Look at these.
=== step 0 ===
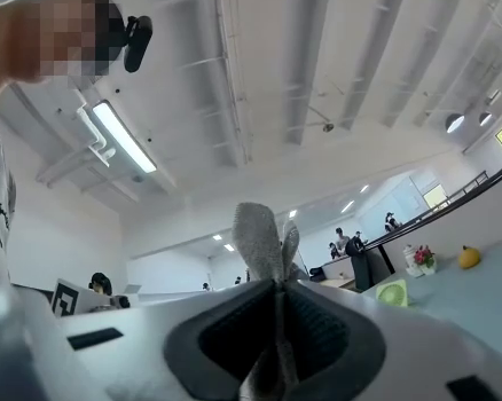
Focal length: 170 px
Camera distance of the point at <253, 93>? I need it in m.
The point at <253, 93> sits about 2.36 meters away.
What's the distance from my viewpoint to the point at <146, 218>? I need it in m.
It's roughly 3.14 meters from the lens.
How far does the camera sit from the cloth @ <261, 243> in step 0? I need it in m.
Depth: 0.11 meters.
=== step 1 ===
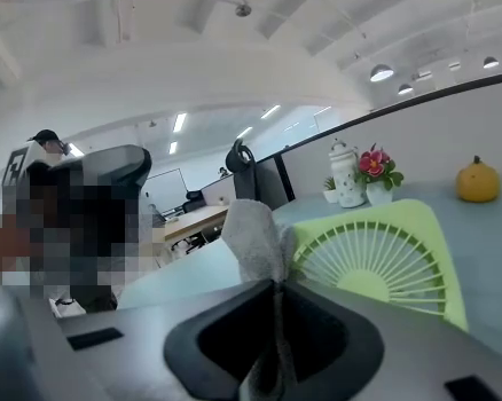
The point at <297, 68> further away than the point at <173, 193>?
no
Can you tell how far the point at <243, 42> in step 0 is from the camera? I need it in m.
The depth is 1.66 meters.
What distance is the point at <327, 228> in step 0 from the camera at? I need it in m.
The depth is 5.00 meters.
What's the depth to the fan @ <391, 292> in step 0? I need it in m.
Roughly 0.45 meters from the viewpoint.
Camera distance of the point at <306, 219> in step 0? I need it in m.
Close to 5.22 meters.
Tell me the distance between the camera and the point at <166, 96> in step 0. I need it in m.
Estimated at 1.99 meters.
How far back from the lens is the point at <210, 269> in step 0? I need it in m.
Looks like 5.32 meters.
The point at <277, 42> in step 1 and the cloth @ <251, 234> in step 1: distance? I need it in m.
Looks like 4.14 meters.
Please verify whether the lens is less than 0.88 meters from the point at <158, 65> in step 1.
no
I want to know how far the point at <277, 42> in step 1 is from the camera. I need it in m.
2.66 meters or so.
